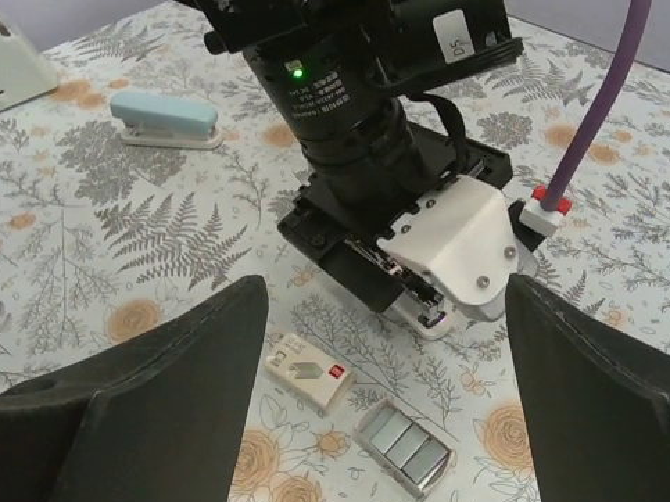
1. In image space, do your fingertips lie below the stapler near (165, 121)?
yep
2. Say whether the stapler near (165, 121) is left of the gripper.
yep
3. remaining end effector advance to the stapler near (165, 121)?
12.9 in
